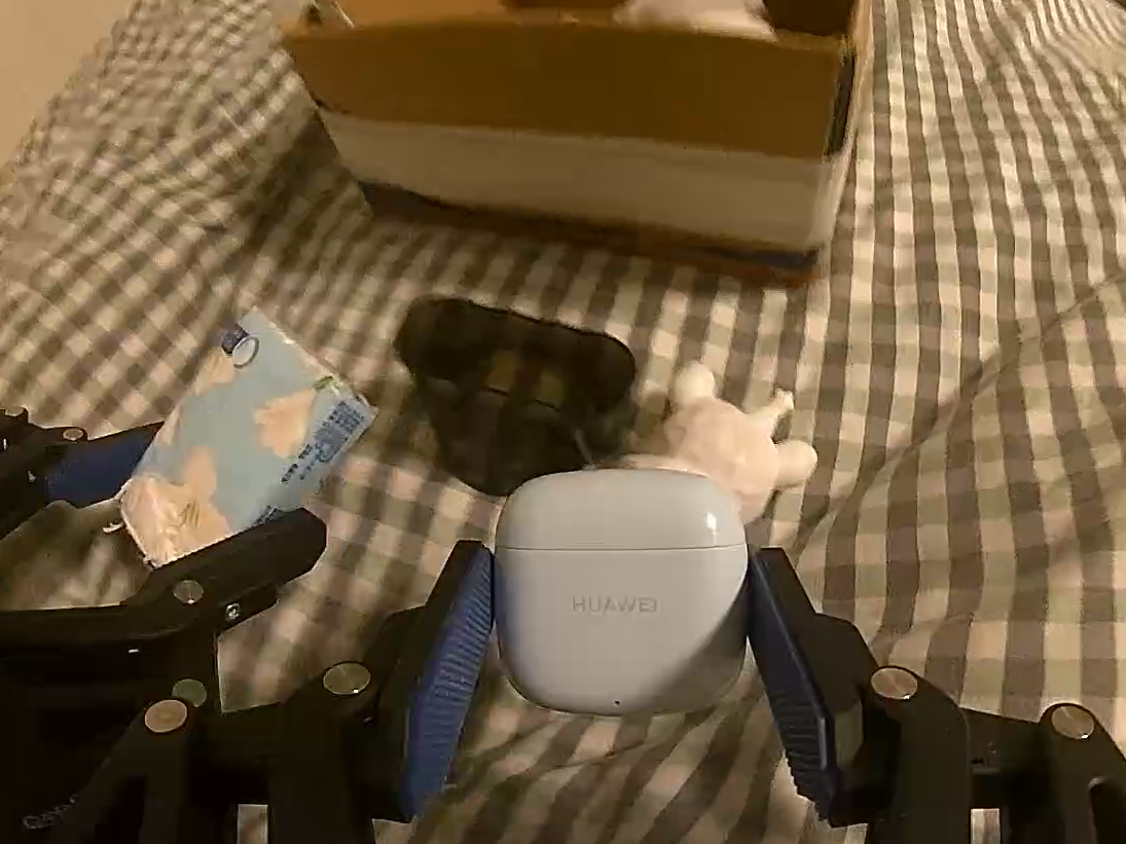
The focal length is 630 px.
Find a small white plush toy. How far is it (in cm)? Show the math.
Position in the image: (734, 441)
Edge pixels: (669, 412), (810, 478)
Apparent size = √((810 − 669)² + (478 − 412)²) = 156 px
Physical size ≈ 5.2 cm
Distance from the camera = focal length × physical size / apparent size = 630 × 5.2 / 156 = 21.0 cm
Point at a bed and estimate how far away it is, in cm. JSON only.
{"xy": [579, 280], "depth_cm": 25.2}
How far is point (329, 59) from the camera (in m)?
0.209
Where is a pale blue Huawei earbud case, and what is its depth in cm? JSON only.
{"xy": [621, 599], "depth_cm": 10.4}
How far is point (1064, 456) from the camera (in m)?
0.158
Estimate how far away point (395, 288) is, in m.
0.263
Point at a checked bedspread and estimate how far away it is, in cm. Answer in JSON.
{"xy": [1083, 374], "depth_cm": 17.1}
